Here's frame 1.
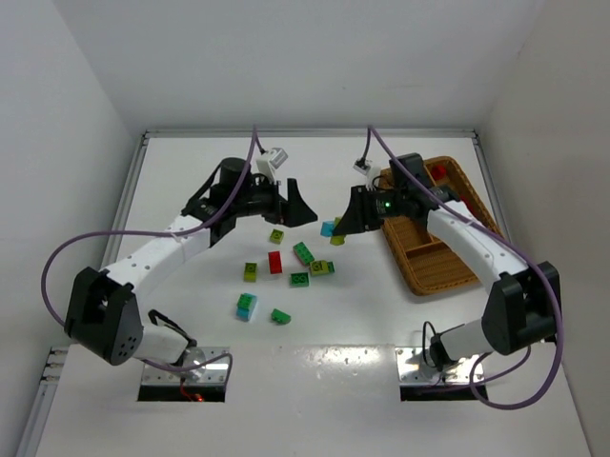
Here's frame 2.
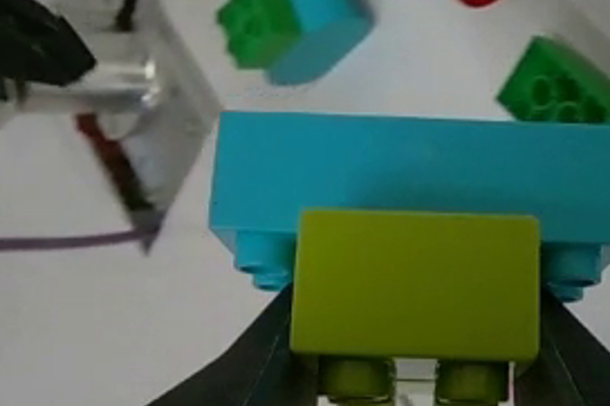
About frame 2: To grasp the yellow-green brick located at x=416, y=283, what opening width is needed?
1.9 centimeters
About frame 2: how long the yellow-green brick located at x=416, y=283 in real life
3.2 centimeters
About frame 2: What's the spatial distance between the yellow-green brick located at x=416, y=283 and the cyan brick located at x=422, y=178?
2.4 centimeters
